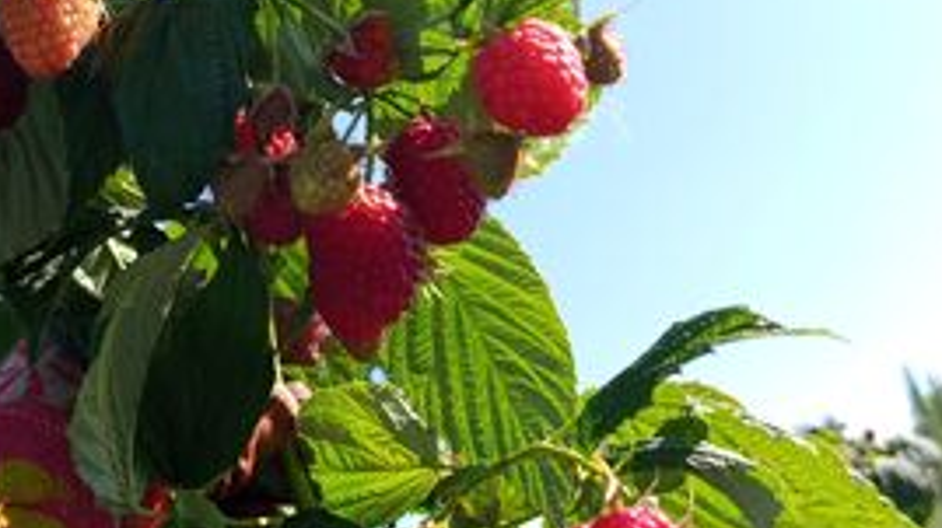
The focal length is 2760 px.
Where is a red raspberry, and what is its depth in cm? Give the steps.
Position in the image: (365, 267)
Endpoints: (355, 347), (376, 187)
Span in the image = sqrt((376 - 355)^2 + (347 - 187)^2) = 161 px
True span ≈ 2.6 cm
Depth = focal length * true span / span in the image = 2760 * 2.6 / 161 = 44.6 cm
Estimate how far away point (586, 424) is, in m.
0.490
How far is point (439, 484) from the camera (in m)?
0.501
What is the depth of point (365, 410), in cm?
48.1
